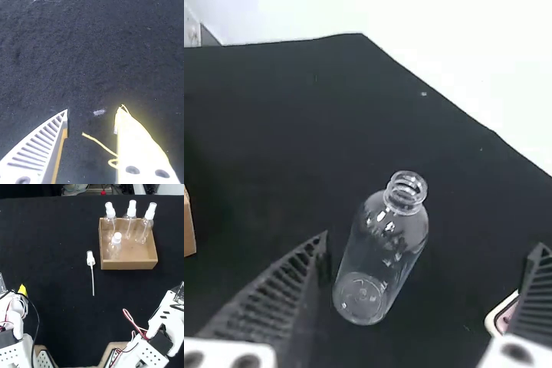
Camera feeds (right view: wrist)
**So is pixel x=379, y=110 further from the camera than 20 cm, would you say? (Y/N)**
Y.

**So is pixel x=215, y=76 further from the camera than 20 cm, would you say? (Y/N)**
Y.

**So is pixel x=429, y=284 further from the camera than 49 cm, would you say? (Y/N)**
N.

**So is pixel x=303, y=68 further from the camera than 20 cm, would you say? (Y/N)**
Y.

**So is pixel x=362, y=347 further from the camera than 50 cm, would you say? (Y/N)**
N.

